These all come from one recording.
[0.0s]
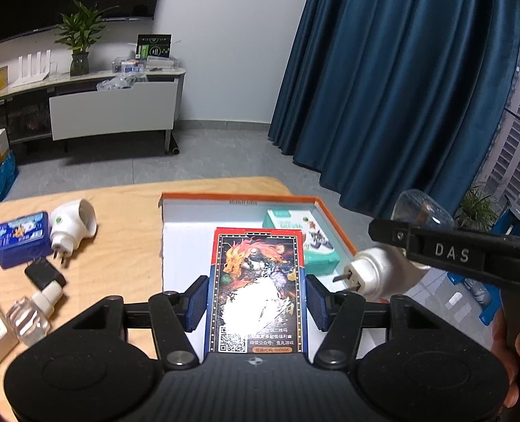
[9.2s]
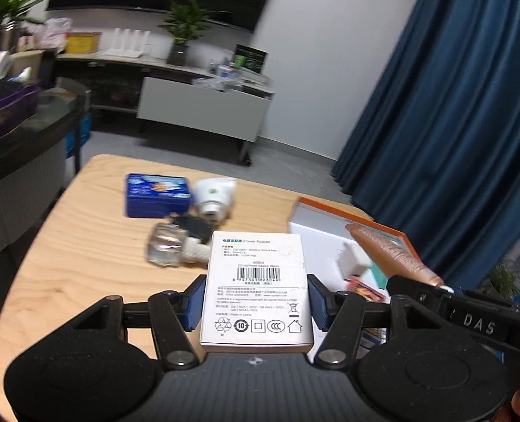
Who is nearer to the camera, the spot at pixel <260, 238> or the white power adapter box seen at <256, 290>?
white power adapter box seen at <256, 290>
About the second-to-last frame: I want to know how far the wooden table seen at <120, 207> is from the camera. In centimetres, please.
34.3
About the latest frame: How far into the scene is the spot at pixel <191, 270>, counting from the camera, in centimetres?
27.4
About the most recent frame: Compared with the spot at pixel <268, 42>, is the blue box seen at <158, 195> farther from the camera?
No.
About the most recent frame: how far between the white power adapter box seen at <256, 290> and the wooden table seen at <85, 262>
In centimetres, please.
20.4
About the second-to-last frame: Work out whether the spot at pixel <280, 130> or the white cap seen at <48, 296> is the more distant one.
spot at pixel <280, 130>
